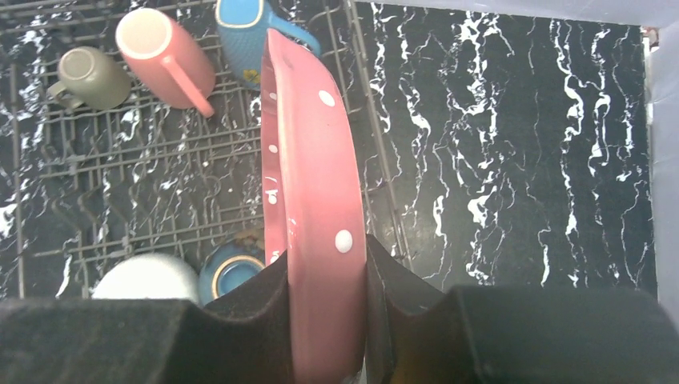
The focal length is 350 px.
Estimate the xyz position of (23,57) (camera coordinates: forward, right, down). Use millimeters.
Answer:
(467, -430, -188)

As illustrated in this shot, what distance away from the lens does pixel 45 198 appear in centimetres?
43.9

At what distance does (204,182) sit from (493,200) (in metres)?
0.379

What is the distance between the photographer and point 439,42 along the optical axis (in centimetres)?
48.9

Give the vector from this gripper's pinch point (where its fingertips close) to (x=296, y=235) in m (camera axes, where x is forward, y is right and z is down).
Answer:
(-0.052, -0.010, -0.008)

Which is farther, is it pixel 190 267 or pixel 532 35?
pixel 532 35

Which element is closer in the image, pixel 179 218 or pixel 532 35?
pixel 179 218

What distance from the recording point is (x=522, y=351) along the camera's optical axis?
30 mm

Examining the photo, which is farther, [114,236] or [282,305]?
[114,236]

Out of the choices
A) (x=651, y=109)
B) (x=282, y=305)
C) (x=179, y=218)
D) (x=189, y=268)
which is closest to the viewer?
(x=282, y=305)

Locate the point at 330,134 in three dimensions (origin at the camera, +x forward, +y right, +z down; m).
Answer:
(0.111, -0.003, -0.020)

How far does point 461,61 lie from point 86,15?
1.735ft

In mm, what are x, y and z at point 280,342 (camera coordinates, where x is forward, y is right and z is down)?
(71, -12, 30)

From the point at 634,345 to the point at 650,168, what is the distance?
23.54 inches

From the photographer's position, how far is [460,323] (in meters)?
0.037

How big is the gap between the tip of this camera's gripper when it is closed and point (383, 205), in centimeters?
30.7

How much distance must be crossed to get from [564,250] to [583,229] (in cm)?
3.9

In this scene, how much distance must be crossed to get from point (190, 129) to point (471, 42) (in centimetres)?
40.7

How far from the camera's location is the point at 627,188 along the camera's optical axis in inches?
18.24

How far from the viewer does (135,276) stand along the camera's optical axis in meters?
0.366

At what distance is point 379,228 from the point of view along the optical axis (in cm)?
44.6

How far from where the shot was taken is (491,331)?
32 millimetres

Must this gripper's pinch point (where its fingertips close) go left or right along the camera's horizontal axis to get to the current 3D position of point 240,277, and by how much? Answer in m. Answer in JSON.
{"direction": "left", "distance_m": 0.100}

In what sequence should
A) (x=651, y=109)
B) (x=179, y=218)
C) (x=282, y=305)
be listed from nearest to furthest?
1. (x=282, y=305)
2. (x=179, y=218)
3. (x=651, y=109)

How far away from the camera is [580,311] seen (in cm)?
3.2

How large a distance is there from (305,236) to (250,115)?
39.9 centimetres

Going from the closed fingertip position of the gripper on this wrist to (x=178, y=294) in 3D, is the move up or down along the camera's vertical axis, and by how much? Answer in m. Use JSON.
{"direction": "down", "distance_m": 0.089}
